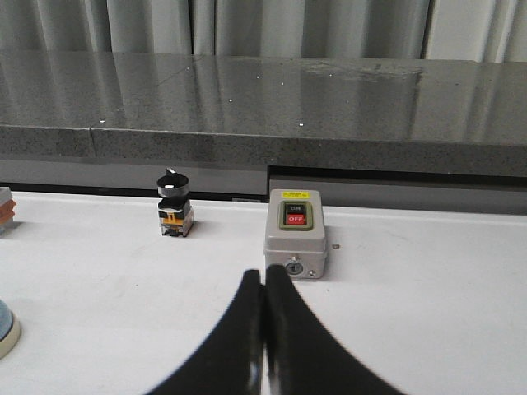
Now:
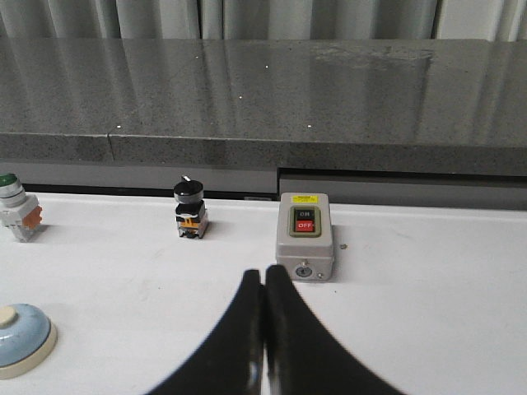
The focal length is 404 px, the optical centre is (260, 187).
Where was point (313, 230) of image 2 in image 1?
[304, 224]
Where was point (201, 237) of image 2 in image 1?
[185, 235]
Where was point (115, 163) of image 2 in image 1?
[97, 160]
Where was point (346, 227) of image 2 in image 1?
[338, 228]
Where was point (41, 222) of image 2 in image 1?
[14, 218]
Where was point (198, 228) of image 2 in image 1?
[183, 225]
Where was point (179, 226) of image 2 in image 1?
[161, 223]
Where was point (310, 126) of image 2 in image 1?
[301, 124]
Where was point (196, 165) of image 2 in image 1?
[182, 163]
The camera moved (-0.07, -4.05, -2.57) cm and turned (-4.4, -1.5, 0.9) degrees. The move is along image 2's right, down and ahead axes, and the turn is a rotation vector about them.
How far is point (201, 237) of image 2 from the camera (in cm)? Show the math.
Match in image 1: (185, 235)
Lens distortion: small
Corrected for the turn = (185, 235) rotated by (4.4, 1.5, -0.9) degrees = (197, 205)
Parallax in y = 205 - 237 = -32 px
Pixels from centre = 205 - 187 = 18 px
Depth = (focal length * move down - pixels from centre * move ahead) / parallax = (404 * (-4.05) - 18 * (-2.57)) / (-32) = (-1636.2 - (-46.26)) / (-32) = -1589.94 / (-32) = 49.7 cm
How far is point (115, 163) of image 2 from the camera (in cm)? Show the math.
Match in image 1: (97, 160)
Lens distortion: small
Corrected for the turn = (97, 160) rotated by (4.4, 1.5, -0.9) degrees = (107, 132)
Parallax in y = 132 - 163 = -31 px
Pixels from centre = 132 - 187 = -55 px
Depth = (focal length * move down - pixels from centre * move ahead) / parallax = (404 * (-4.05) - (-55) * (-2.57)) / (-31) = (-1636.2 - 141.35) / (-31) = -1777.55 / (-31) = 57.3 cm
